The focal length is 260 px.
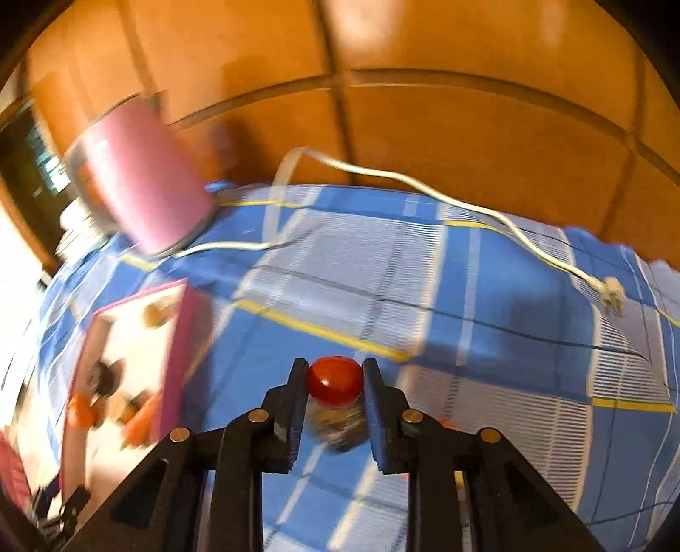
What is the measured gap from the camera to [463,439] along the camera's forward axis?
0.066m

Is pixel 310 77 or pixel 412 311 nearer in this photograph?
pixel 412 311

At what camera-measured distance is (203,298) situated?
10.42 inches

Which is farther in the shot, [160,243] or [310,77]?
[160,243]

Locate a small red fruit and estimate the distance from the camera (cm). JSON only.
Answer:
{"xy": [335, 381], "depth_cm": 11.1}

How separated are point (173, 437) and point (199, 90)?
491mm

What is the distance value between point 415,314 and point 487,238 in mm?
118

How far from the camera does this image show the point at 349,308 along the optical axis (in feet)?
0.760

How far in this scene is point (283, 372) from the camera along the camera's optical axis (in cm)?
20.4

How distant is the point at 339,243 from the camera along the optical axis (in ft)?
0.923

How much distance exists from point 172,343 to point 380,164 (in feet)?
1.076

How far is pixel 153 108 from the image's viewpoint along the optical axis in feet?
0.711

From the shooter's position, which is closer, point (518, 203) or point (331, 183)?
point (518, 203)

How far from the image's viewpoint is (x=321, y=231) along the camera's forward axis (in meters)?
0.299

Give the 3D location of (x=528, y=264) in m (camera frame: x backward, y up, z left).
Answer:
(-0.212, 0.032, -0.198)

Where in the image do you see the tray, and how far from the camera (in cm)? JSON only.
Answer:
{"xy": [183, 336], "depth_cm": 21.9}

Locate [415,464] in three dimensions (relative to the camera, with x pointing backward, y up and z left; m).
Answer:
(-0.058, -0.045, -0.022)

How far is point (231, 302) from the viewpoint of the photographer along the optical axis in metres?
0.255

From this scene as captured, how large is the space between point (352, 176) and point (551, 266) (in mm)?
292
